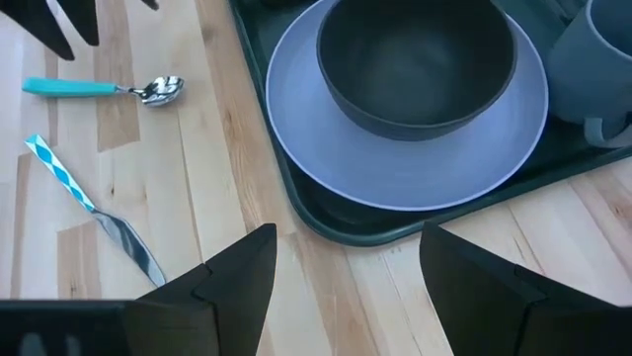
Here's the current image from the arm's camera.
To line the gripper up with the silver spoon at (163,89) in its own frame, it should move 177 millimeters left and 27 millimeters up.
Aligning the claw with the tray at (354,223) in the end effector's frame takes 20 millimeters right and 75 millimeters down.
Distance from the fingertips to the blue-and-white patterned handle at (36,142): 376 millimeters.
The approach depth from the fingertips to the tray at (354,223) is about 148 millimeters.
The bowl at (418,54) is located 248 millimeters from the end effector's fingertips.
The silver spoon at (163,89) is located 314 millimeters from the end effector's fingertips.
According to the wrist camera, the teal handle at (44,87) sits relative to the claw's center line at 29 millimeters up.
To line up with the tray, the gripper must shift right.
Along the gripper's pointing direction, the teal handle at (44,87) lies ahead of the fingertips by 269 millimeters.
